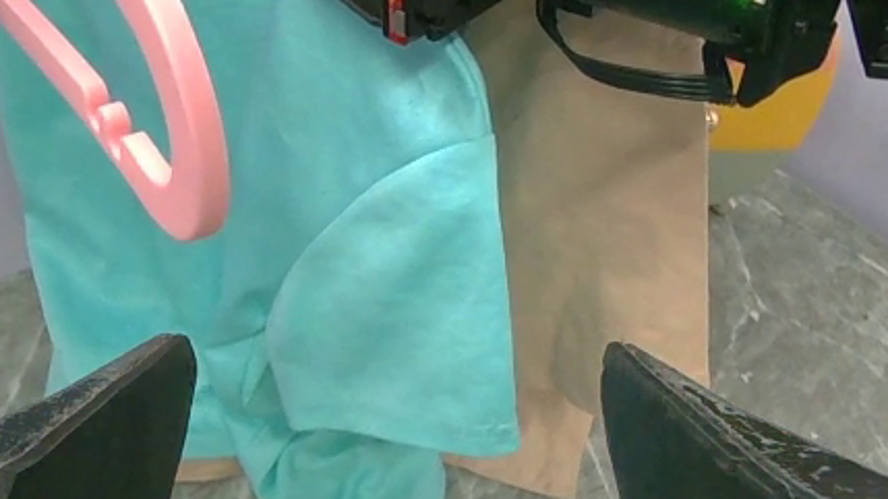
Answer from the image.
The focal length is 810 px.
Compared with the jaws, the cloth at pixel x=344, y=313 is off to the left.
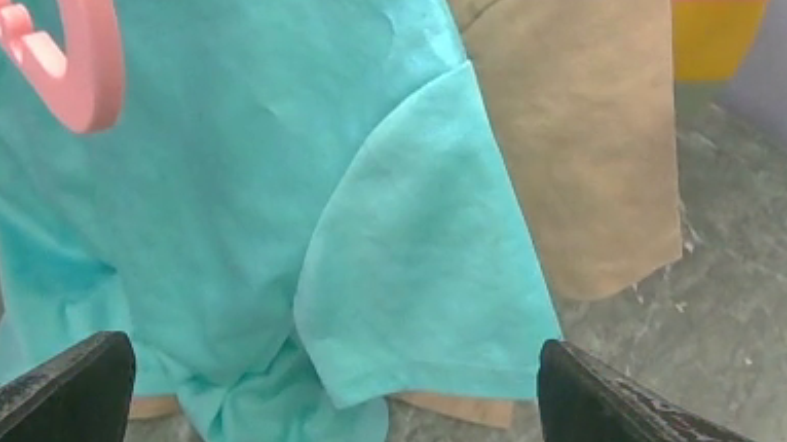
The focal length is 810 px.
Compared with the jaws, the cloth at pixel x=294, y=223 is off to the left.
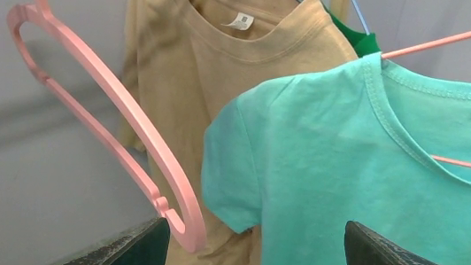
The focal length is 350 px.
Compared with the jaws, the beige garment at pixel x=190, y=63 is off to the left.
